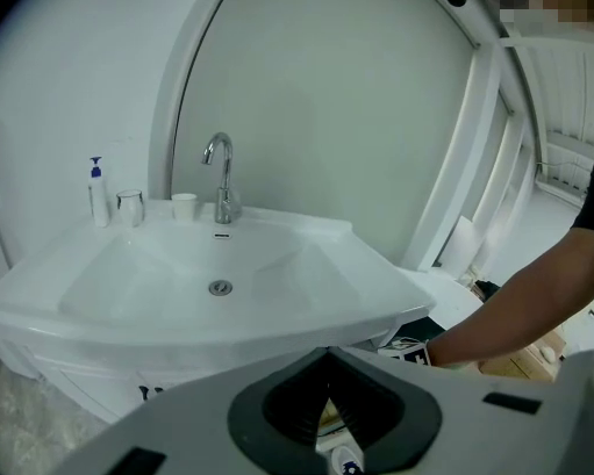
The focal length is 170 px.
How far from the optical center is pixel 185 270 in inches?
19.35

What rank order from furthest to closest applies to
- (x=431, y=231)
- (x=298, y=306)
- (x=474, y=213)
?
(x=474, y=213)
(x=431, y=231)
(x=298, y=306)

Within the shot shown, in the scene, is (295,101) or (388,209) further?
(388,209)

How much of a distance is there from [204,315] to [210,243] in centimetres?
21.2

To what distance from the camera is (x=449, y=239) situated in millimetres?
1652

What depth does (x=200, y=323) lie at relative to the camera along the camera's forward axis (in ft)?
1.184

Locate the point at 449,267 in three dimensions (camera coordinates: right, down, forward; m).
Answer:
(1.831, 0.328, 1.629)

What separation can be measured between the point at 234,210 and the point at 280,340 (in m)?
0.403

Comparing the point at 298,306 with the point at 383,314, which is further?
the point at 298,306

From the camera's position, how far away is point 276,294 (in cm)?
49.9

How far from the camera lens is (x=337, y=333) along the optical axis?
0.844 feet

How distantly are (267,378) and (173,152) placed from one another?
812 mm

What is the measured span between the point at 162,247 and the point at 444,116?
5.420ft

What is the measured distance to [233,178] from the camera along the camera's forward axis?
2.338 feet

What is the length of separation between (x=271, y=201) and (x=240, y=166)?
20.1 centimetres

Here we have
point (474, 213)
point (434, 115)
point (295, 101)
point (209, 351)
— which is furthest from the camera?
point (474, 213)

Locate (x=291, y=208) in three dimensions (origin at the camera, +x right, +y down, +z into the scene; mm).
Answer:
(-29, -140, 846)

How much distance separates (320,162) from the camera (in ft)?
2.586

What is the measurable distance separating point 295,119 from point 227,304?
28.91 inches

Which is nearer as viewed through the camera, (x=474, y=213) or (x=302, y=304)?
(x=302, y=304)

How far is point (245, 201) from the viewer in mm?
769

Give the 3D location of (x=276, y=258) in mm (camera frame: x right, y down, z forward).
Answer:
(-70, 69, 582)

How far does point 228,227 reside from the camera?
547mm
